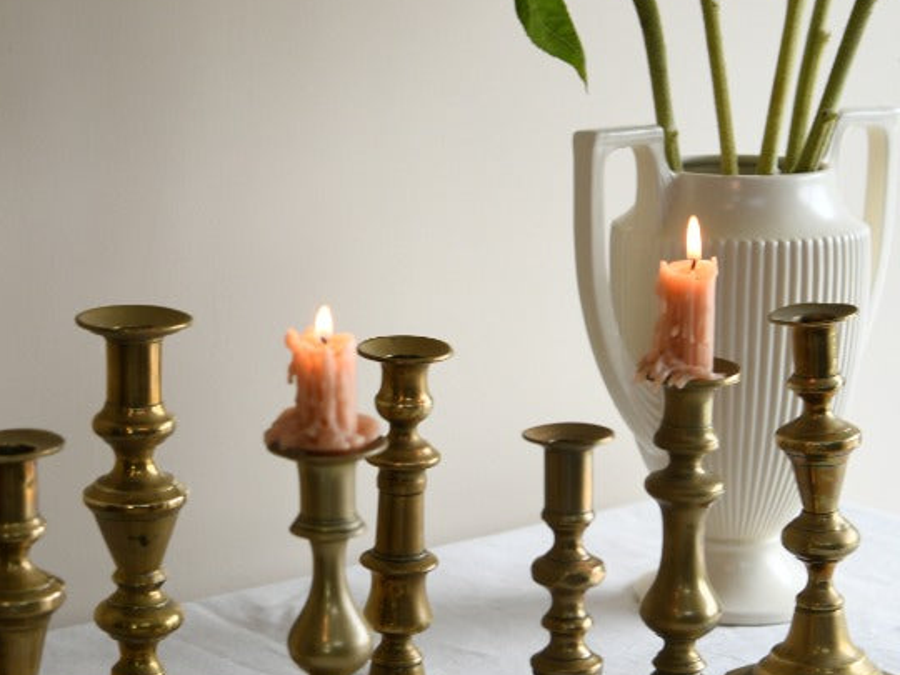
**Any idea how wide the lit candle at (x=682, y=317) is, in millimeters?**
24 millimeters

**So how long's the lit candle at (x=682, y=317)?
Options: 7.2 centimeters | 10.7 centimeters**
7.2 centimeters

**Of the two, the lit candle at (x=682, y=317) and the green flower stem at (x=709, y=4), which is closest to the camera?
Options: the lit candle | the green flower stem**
the lit candle

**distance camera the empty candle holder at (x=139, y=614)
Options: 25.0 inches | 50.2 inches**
50.2 inches

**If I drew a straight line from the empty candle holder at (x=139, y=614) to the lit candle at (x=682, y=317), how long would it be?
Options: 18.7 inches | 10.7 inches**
10.7 inches

